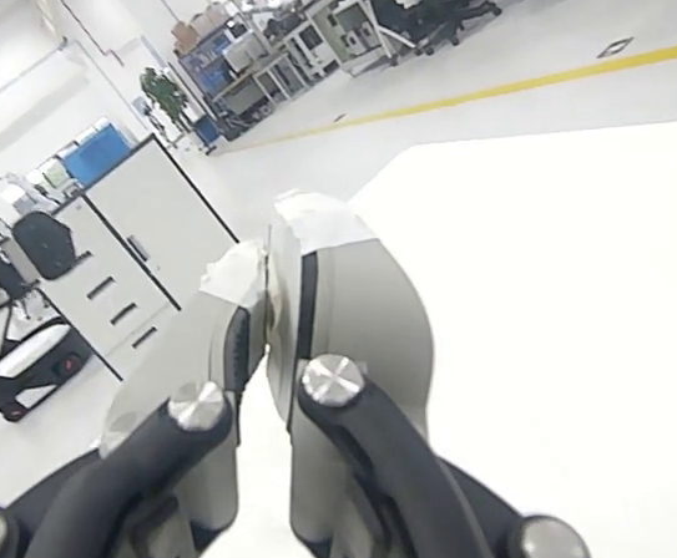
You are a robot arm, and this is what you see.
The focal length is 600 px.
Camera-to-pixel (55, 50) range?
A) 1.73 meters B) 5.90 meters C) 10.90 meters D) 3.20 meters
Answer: B
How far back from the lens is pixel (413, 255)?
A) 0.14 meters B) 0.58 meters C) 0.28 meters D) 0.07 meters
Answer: B
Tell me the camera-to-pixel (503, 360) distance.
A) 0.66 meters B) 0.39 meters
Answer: B
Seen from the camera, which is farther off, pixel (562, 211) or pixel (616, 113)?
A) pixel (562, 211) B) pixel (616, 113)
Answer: B
